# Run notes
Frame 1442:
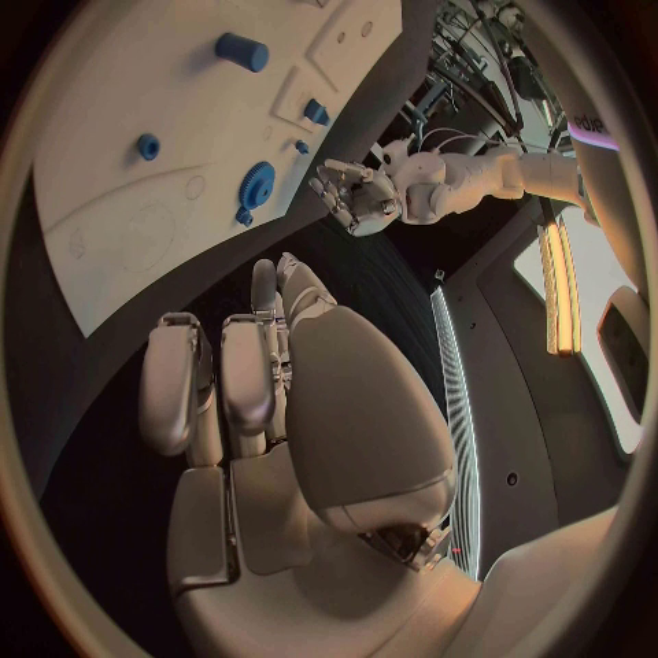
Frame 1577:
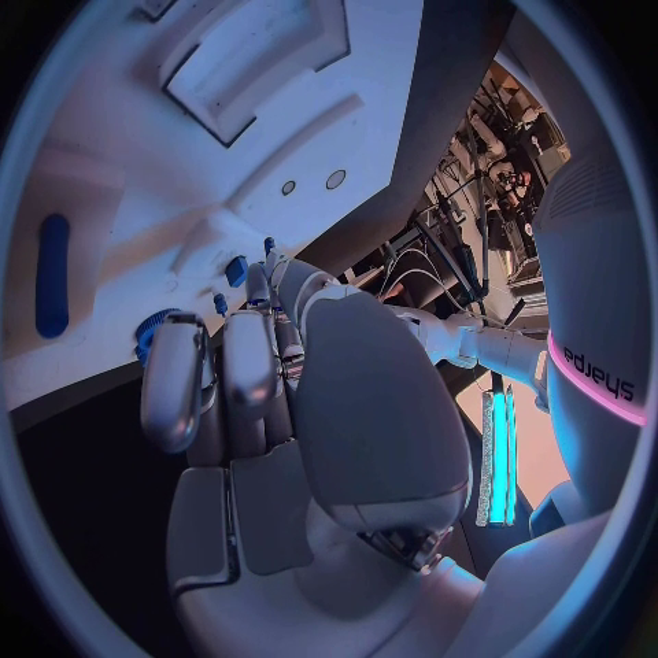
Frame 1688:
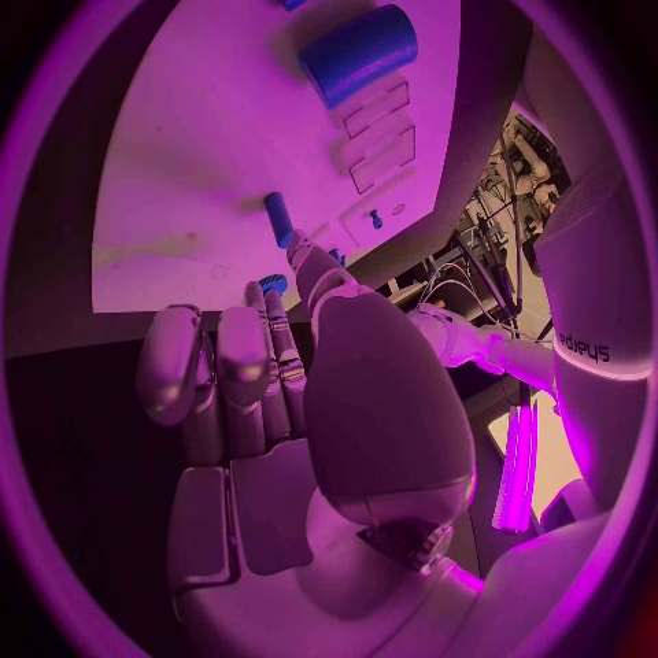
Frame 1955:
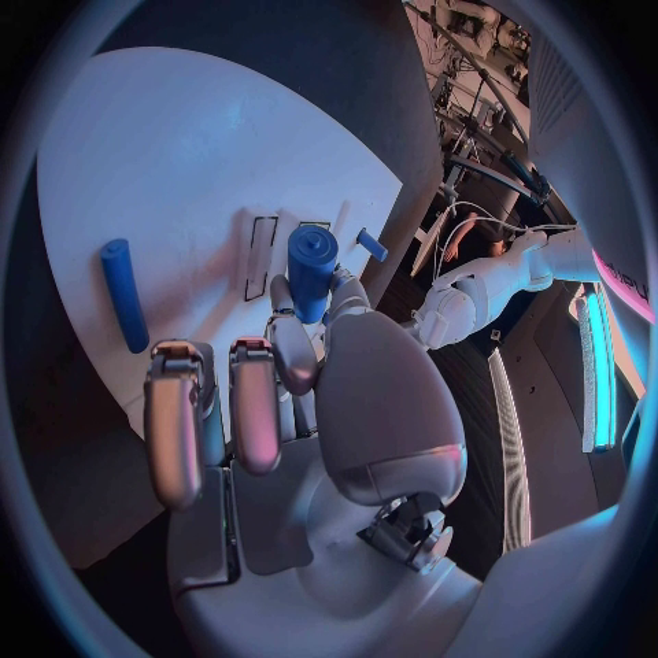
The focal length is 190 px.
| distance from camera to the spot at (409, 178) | 27.5 cm |
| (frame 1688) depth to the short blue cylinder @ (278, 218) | 13.0 cm |
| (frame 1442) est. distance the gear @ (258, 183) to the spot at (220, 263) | 14.9 cm |
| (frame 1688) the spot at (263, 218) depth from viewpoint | 16.2 cm |
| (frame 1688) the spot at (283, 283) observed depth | 28.9 cm |
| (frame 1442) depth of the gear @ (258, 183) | 20.7 cm |
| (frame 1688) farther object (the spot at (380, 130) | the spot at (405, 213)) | The spot at (405, 213) |
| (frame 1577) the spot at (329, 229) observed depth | 26.8 cm |
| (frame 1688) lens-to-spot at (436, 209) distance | 30.8 cm |
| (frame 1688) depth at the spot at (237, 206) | 13.2 cm |
